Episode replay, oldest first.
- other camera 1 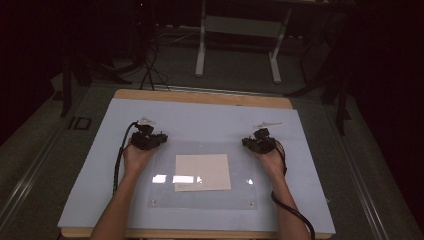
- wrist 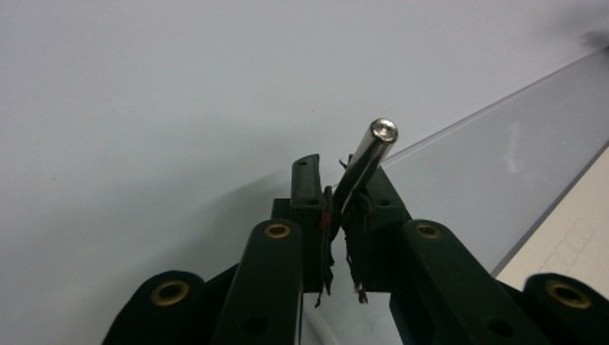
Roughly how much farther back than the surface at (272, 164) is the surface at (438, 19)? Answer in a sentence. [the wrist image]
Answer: Behind the surface at (272, 164), at a greater camera distance, sits the surface at (438, 19), by 9.0 cm.
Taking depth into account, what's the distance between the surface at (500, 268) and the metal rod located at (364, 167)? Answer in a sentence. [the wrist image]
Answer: The surface at (500, 268) and the metal rod located at (364, 167) are 9.7 cm apart.
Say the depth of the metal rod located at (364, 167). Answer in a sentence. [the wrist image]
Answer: Looking through the camera, the metal rod located at (364, 167) is about 7.7 cm away.
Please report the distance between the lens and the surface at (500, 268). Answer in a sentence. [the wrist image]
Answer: In camera coordinates, the surface at (500, 268) has a depth of 13.2 cm.
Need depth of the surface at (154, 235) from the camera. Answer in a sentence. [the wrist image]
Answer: From the lens, the surface at (154, 235) is about 11.0 cm away.
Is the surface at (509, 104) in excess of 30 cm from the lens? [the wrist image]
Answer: no
